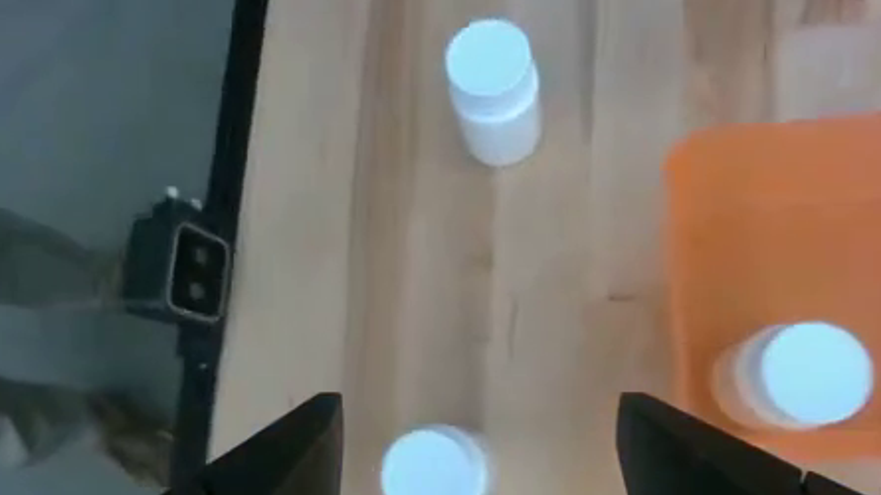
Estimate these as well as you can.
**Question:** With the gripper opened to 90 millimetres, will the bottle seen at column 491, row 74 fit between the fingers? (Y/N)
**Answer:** Y

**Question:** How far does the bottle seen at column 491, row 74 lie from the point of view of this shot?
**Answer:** The bottle seen at column 491, row 74 has a depth from the camera of 26.7 centimetres.

